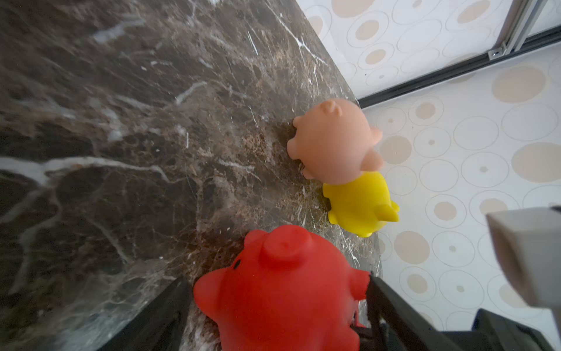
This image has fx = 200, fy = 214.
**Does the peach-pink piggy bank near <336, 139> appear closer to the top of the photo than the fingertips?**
Yes.

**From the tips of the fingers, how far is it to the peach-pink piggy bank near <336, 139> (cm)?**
18.7 centimetres.

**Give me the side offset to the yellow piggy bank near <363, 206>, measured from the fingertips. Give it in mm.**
138 millimetres right.

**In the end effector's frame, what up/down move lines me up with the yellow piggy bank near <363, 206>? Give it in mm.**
97 millimetres down.

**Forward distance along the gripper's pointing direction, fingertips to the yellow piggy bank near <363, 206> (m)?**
0.199 metres.

